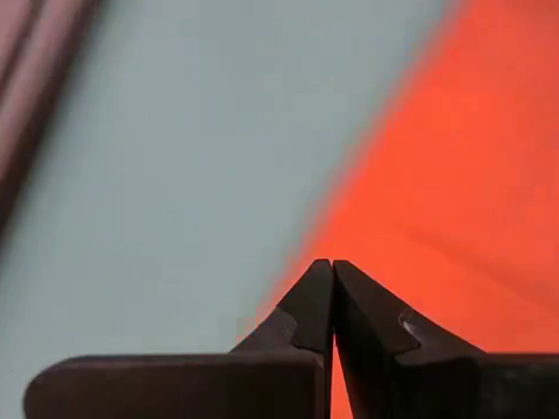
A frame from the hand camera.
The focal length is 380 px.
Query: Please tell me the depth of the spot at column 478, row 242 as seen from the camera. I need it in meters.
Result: Somewhere near 0.225 m.
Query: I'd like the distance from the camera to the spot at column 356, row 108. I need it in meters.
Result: Approximately 0.256 m.
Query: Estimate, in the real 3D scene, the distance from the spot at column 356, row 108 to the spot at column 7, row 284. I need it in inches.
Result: approx 10.9 in
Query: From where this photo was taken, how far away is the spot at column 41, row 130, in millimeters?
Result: 291 mm, roughly.
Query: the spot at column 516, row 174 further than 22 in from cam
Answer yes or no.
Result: No.
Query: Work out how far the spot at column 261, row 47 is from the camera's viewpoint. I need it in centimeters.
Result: 28.2 cm from the camera.
